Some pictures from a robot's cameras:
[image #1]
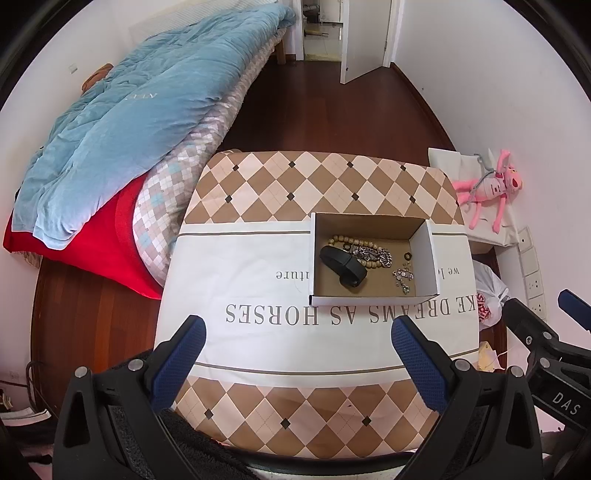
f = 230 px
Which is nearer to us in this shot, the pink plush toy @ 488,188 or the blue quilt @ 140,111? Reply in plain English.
the blue quilt

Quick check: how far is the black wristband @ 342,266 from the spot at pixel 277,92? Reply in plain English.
I'd say 158 centimetres.

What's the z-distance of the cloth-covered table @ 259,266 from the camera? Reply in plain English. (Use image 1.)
Looks like 36 centimetres.

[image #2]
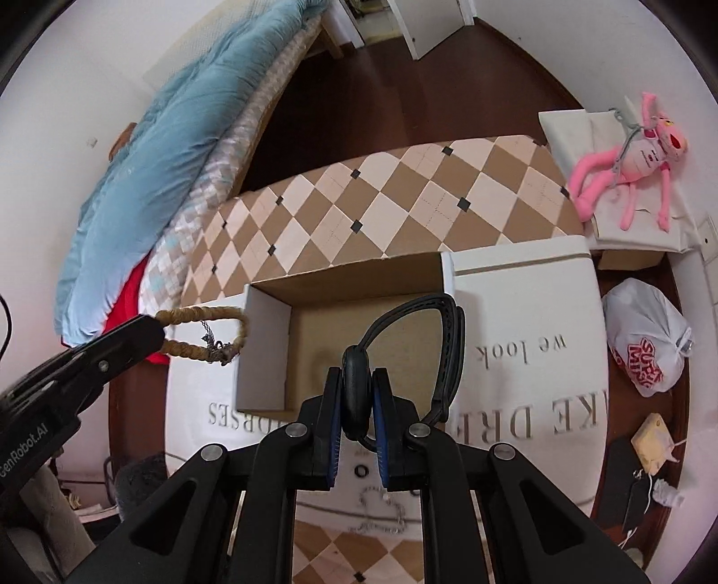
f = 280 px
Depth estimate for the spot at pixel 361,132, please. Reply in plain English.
Its depth is about 102 centimetres.

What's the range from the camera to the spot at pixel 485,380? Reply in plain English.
Around 21 centimetres.

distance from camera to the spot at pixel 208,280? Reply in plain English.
Around 39 centimetres.

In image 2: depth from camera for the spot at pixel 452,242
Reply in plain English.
Approximately 25 centimetres.

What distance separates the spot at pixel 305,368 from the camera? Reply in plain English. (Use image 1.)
Estimated at 30 centimetres.

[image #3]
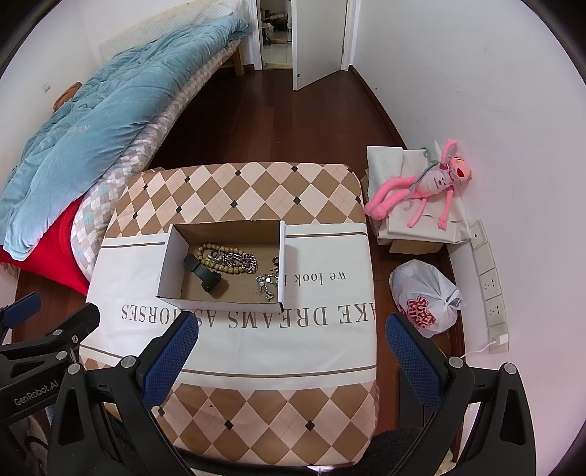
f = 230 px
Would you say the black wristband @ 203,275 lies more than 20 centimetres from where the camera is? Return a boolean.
true

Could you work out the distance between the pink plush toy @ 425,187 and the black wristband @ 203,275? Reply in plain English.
Around 77 centimetres, point to point.

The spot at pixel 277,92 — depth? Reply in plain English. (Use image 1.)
Roughly 135 centimetres.

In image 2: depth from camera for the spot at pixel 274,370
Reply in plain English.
Looks like 26 centimetres.

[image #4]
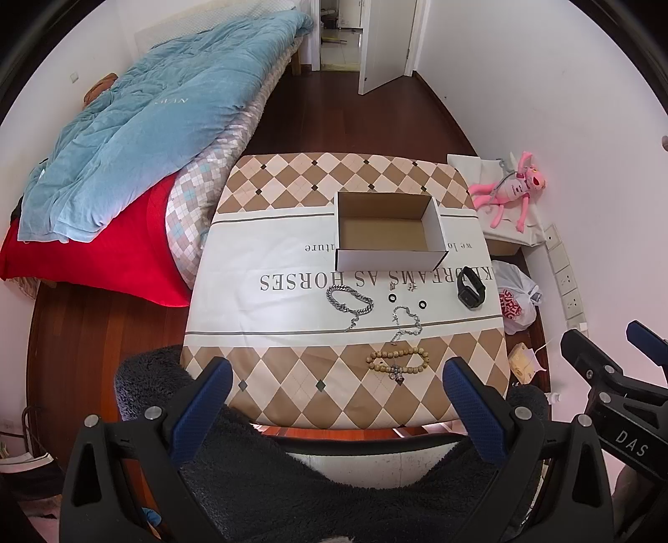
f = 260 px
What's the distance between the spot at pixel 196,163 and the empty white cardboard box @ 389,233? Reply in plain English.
Roughly 49 centimetres in a straight line.

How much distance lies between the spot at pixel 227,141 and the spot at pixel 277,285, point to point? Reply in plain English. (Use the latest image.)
roughly 48 centimetres

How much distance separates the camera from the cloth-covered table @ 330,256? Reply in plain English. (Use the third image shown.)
The camera is 37 centimetres from the cloth-covered table @ 330,256.

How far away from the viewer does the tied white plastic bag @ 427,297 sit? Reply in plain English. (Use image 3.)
Around 61 centimetres.

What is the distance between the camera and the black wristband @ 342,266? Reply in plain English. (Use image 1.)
Around 31 centimetres.

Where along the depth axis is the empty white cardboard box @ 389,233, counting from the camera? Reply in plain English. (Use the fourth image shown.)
About 47 centimetres from the camera.

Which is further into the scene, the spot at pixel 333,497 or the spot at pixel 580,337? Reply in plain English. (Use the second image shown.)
The spot at pixel 333,497, I'd say.

